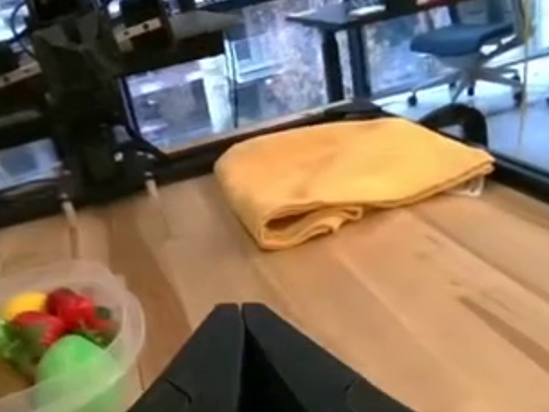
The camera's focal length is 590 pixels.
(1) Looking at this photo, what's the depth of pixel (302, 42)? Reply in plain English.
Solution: 129 inches.
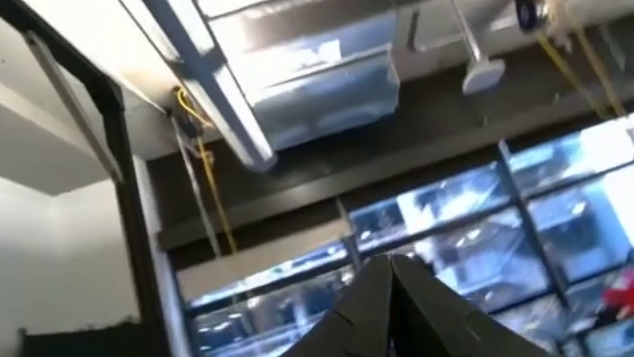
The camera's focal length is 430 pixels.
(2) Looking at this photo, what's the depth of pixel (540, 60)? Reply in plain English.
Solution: 118 inches.
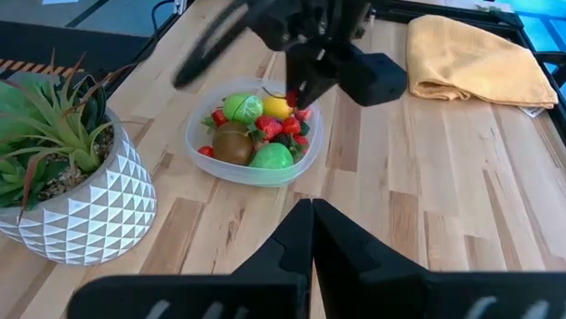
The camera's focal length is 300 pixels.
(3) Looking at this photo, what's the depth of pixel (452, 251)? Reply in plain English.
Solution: 13 inches.
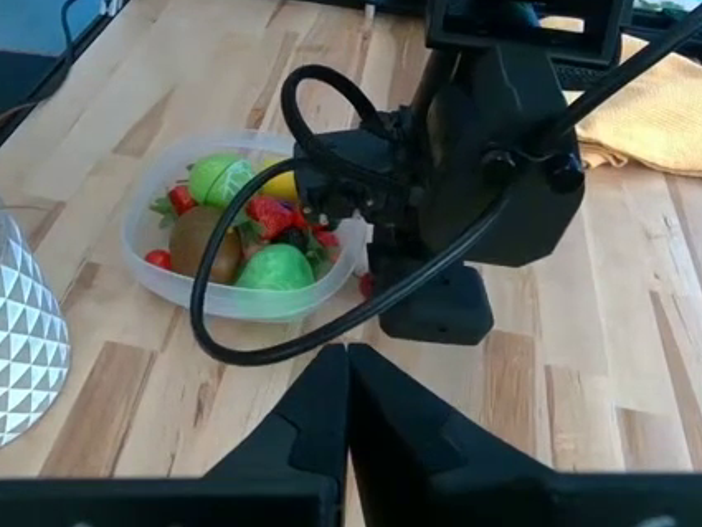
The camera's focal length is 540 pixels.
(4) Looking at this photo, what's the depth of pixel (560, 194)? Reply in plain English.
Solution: 9 inches.
